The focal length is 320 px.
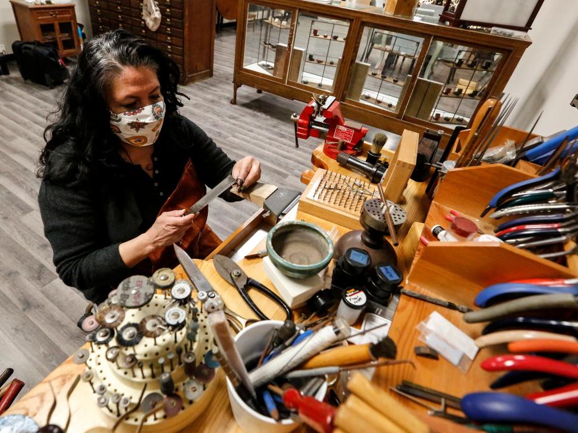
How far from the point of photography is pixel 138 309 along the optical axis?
531mm

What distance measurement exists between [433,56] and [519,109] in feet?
2.83

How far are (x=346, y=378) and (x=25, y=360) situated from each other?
1655 millimetres

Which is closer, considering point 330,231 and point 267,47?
point 330,231

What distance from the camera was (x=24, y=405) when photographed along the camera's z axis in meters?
0.55

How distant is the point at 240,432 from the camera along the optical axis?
0.57 meters

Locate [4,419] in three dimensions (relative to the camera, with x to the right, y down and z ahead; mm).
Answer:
(-454, 324, 503)

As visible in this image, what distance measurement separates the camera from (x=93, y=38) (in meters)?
1.02

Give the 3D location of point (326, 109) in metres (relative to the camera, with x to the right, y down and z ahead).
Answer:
(0.17, -0.48, 1.44)

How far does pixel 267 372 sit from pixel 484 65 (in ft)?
10.7

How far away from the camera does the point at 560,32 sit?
2.24 metres

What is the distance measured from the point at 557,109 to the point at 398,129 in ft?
5.22

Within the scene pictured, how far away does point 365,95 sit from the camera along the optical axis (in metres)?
3.52

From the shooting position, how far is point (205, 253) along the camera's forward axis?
1.41 m

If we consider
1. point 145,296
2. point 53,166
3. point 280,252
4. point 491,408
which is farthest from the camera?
point 53,166

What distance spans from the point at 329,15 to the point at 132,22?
313 cm

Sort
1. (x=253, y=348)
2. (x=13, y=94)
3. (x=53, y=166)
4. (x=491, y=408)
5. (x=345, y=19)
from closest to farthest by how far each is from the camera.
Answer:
(x=491, y=408) < (x=253, y=348) < (x=53, y=166) < (x=345, y=19) < (x=13, y=94)

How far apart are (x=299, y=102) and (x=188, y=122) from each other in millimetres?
3593

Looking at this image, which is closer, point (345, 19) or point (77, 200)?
point (77, 200)

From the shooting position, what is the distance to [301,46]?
357 centimetres

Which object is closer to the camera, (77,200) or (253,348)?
(253,348)

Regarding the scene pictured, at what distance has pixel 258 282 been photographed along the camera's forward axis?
83 centimetres

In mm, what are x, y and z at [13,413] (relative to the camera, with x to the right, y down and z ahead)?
(-466, 334, 534)
